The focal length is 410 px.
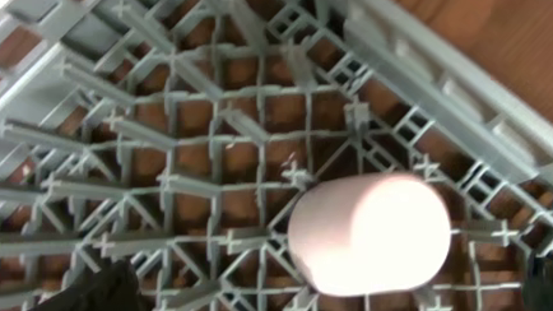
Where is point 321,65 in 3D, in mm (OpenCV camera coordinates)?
(37, -72, 326)

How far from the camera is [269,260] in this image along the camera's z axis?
0.306m

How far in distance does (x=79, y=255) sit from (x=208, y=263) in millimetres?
101

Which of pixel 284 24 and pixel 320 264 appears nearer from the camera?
pixel 320 264

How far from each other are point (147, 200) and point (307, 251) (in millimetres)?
155

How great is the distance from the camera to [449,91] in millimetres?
245

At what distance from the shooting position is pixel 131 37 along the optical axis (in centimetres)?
35.4

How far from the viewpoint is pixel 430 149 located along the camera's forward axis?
296mm

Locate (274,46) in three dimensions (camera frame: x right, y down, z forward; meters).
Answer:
(-0.001, -0.086, 0.327)

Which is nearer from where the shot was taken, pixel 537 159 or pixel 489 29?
pixel 537 159

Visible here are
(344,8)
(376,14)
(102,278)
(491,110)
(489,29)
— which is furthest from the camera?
(489,29)

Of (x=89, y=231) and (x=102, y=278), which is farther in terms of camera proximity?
(x=89, y=231)

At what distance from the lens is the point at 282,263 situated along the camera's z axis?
11.78 inches

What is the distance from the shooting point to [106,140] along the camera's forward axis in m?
0.352

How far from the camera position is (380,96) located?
0.310 m

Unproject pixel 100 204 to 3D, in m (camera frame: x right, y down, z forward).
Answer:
(-0.137, 0.038, 0.344)

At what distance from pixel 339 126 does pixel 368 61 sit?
0.175 ft

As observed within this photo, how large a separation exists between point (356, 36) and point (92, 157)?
226mm

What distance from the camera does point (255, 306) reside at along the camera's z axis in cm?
30.3

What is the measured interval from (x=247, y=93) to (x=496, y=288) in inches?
8.92

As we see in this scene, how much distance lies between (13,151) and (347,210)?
28.5 cm

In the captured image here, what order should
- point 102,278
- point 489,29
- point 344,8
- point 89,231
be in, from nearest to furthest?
point 102,278
point 344,8
point 489,29
point 89,231

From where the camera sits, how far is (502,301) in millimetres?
272
